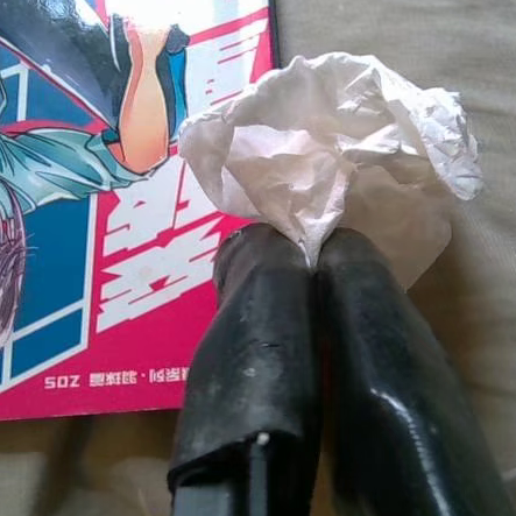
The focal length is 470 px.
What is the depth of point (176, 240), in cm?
12.5
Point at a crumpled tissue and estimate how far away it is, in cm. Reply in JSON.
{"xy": [339, 143], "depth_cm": 10.2}
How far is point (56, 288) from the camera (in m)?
0.120
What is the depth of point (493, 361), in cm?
12.9
